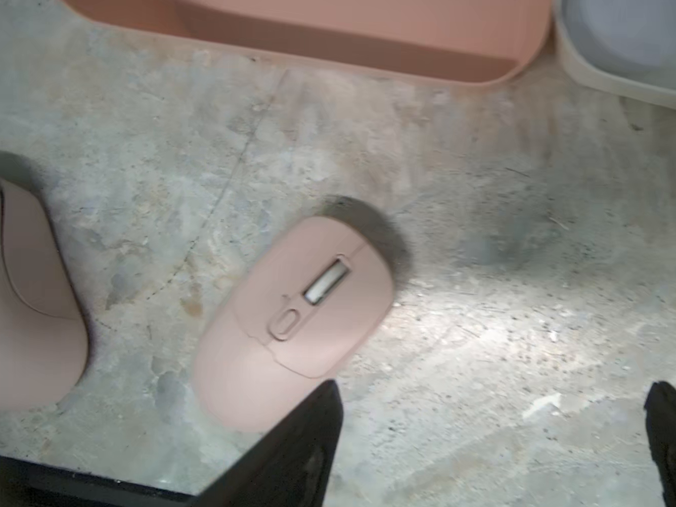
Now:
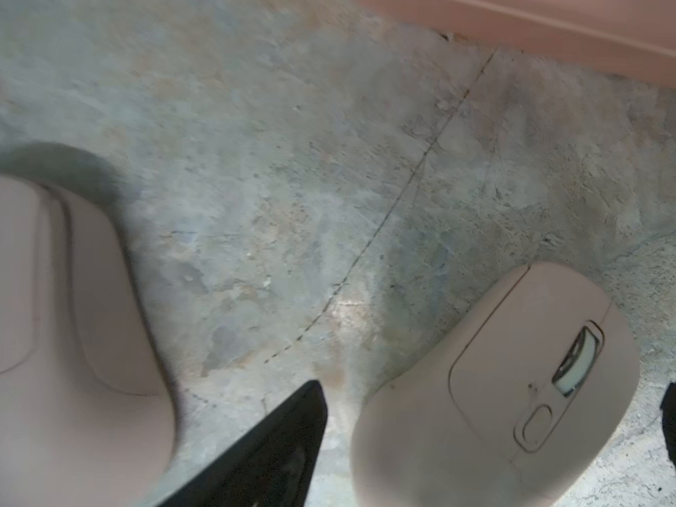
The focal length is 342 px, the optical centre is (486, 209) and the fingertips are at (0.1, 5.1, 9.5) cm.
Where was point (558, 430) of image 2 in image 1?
[306, 327]
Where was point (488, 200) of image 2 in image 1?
[294, 175]
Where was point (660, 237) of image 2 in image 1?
[428, 198]
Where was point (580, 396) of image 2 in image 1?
[327, 305]
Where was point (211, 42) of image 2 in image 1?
[97, 76]
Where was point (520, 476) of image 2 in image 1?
[274, 357]
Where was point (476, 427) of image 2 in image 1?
[245, 324]
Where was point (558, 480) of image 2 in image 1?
[311, 363]
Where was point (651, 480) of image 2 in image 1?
[441, 389]
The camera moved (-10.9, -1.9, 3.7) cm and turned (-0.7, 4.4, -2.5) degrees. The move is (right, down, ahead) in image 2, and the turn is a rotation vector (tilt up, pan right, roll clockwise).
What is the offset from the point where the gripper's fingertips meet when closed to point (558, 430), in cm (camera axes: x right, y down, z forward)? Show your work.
Match in image 1: (306, 327)
Lens distortion: small
Corrected for the turn = (306, 327) rotated by (0.7, -4.4, 2.5) degrees = (267, 319)
Shift in x = 267 - 558 = -291 px
Pixels from centre = 267 - 486 = -219 px
Depth = (focal length * move right - pixels from centre * move ahead) / shift = (342 * (-10.9) - (-219) * 3.7) / (-291) = (-3727.8 - (-810.3)) / (-291) = -2917.5 / (-291) = 10.0 cm
Right of the camera ≈ 2.1 cm
Down from the camera ≈ 6.0 cm
From the fingertips = (right, down, depth) - fingertips = (2.1, 6.0, 10.0) - (0.1, 5.1, 9.5) = (2.0, 0.9, 0.5) cm
Between the fingers? maybe
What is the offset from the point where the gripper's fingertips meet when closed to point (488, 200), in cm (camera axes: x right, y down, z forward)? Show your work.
Match in image 1: (294, 175)
Lens distortion: small
Corrected for the turn = (294, 175) rotated by (0.7, -4.4, 2.5) degrees = (259, 160)
Shift in x = 259 - 488 = -229 px
Pixels from centre = 259 - 486 = -227 px
Depth = (focal length * move right - pixels from centre * move ahead) / shift = (342 * (-10.9) - (-227) * 3.7) / (-229) = (-3727.8 - (-839.9)) / (-229) = -2887.9 / (-229) = 12.6 cm
Right of the camera = (x - centre x) * depth / focal length = (488 - 486) * 12.6 / 342 = 0.1 cm
Down from the camera = (y - centre y) * depth / focal length = (200 - 209) * 12.6 / 342 = -0.3 cm
From the fingertips = (right, down, depth) - fingertips = (0.1, -0.3, 12.6) - (0.1, 5.1, 9.5) = (0.0, -5.4, 3.1) cm
Between the fingers? no
